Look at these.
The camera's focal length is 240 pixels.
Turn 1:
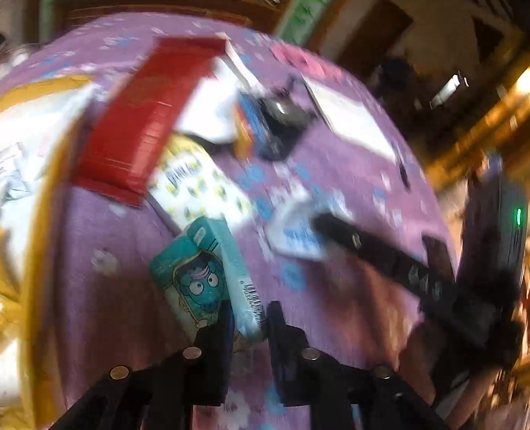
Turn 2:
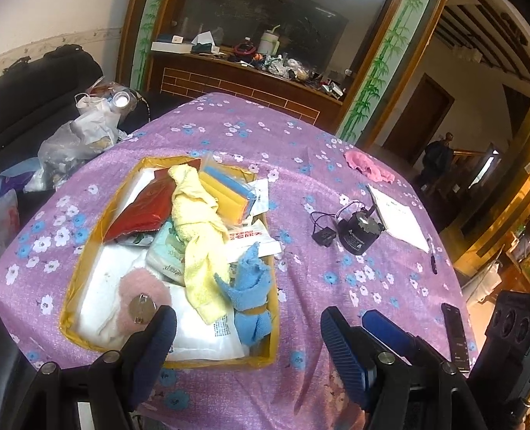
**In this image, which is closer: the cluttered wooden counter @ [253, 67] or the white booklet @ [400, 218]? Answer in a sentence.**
It's the white booklet.

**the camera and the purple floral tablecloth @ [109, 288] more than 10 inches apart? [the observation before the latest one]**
no

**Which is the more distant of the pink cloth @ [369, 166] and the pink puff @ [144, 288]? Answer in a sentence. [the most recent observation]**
It's the pink cloth.

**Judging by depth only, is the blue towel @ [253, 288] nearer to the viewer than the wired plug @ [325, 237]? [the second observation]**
yes

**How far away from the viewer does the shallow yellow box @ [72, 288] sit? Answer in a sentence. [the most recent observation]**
It's roughly 6.0 inches from the lens.

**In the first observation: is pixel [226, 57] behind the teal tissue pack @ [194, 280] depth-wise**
yes

